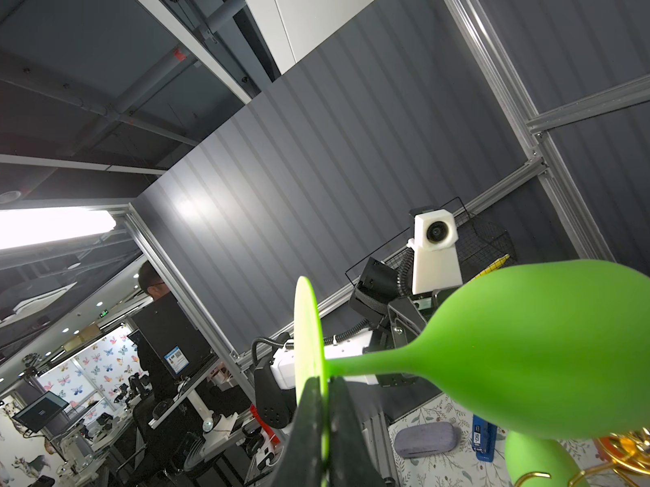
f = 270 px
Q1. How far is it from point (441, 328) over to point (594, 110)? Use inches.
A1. about 27.2 in

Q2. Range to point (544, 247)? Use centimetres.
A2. about 76.3 cm

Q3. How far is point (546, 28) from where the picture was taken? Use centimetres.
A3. about 53.6 cm

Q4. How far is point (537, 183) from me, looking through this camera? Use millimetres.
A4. about 735 mm

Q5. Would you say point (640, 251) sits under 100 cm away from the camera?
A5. yes

